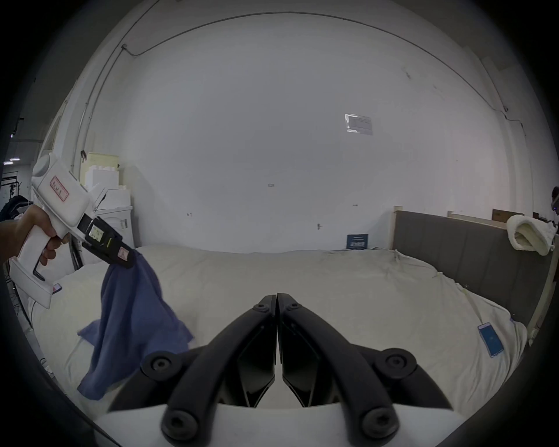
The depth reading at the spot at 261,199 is one hundred fourteen centimetres.
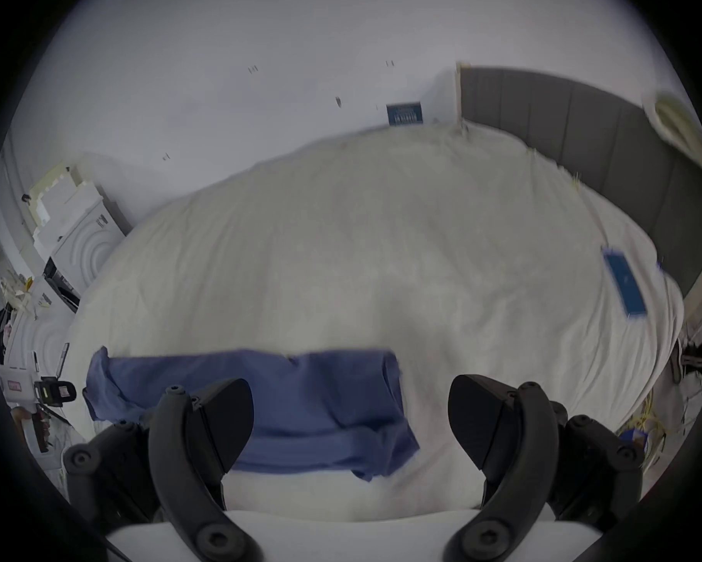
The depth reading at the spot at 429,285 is twenty-eight centimetres.
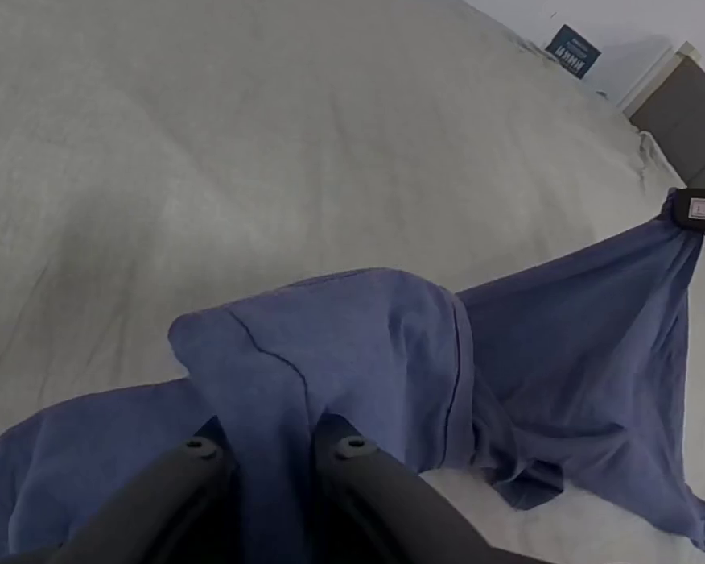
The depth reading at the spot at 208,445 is nine centimetres.
